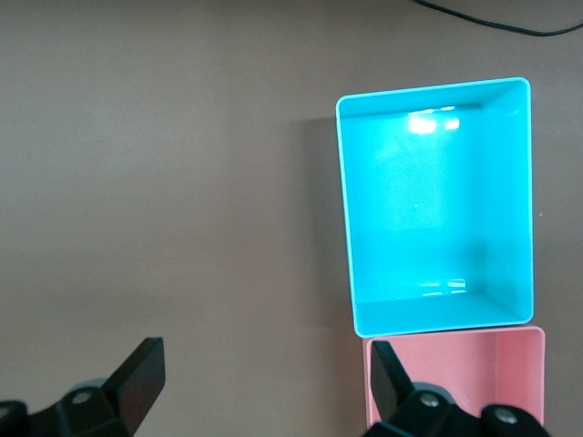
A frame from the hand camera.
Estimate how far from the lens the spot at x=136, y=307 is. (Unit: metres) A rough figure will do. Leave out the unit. 0.58
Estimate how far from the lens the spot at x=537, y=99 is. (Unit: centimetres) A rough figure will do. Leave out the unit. 53
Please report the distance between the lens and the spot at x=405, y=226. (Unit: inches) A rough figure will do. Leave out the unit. 22
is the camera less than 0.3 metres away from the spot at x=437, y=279 No
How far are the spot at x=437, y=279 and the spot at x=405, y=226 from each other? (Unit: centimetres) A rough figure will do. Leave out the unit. 10
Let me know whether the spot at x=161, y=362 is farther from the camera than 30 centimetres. No
